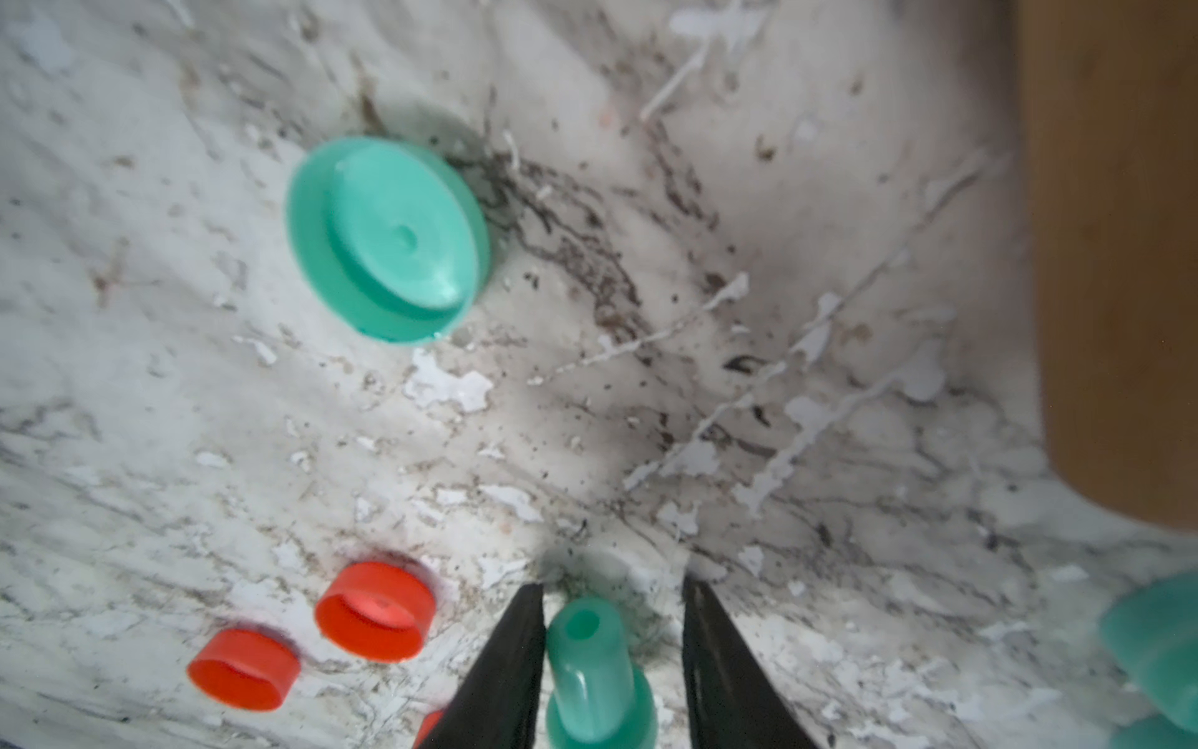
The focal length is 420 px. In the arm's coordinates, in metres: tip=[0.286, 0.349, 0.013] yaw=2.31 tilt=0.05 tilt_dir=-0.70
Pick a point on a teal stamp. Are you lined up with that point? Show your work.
Teal stamp: pixel (593, 675)
Where the gripper would land: (604, 611)
Error right in the image ≈ -0.002 m
Error up in the image ≈ -0.002 m
Image right, in the arm's axes = (cos(yaw), sin(yaw)) = (cos(2.31), sin(2.31)) = (-0.674, 0.739)
Image up, in the arm's axes = (-sin(yaw), cos(yaw)) = (-0.739, -0.674)
Move = error right × image right + error up × image up = -0.002 × (-0.674, 0.739) + (-0.002) × (-0.739, -0.674) = (0.003, 0.000) m
Goal = tip + move = (0.286, 0.349) + (0.003, 0.000) = (0.289, 0.349) m
Distance to move = √(0.003² + 0.000²) = 0.003 m
Lined up (within 0.02 m)? 0.003 < 0.02, so yes
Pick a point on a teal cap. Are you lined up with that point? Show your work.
Teal cap: pixel (389, 236)
Where the gripper would land: (604, 611)
Error right in the image ≈ -0.033 m
Error up in the image ≈ 0.076 m
Image right, in the arm's axes = (cos(yaw), sin(yaw)) = (cos(2.31), sin(2.31)) = (-0.674, 0.739)
Image up, in the arm's axes = (-sin(yaw), cos(yaw)) = (-0.739, -0.674)
Move = error right × image right + error up × image up = -0.033 × (-0.674, 0.739) + 0.076 × (-0.739, -0.674) = (-0.034, -0.076) m
Goal = tip + move = (0.286, 0.349) + (-0.034, -0.076) = (0.252, 0.273) m
Distance to move = √((-0.034)² + (-0.076)²) = 0.083 m
Lined up (within 0.02 m)? 0.083 ≥ 0.02, so no
